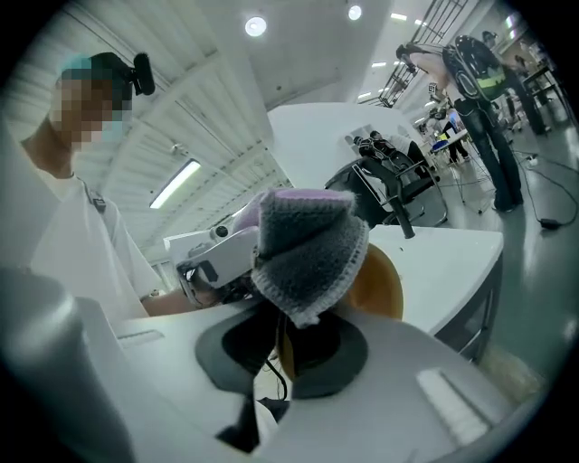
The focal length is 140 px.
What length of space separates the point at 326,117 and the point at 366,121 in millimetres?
994

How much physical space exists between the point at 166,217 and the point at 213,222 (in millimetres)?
1957

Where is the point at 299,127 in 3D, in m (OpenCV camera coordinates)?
(0.326, -2.286, 2.720)

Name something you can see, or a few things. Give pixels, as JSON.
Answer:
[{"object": "cloth", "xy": [308, 242]}, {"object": "tan wooden bowl", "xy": [382, 278]}]

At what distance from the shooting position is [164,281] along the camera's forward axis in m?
4.041

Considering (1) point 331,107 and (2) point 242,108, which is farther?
(1) point 331,107

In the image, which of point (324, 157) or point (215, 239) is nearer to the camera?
point (215, 239)

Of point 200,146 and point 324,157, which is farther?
point 324,157

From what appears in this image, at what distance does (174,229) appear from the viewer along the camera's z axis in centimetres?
351.3

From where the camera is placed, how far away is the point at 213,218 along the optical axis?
15.178 ft

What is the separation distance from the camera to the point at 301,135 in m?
2.708

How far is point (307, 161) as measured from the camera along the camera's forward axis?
2.678 m

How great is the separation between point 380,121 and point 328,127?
1387 mm

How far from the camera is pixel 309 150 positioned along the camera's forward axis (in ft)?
8.786

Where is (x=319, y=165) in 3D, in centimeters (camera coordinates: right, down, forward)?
(70.4, -126.3, 264.8)

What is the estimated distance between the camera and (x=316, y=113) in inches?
106.02

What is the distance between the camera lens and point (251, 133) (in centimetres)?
217.8

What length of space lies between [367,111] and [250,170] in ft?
11.154
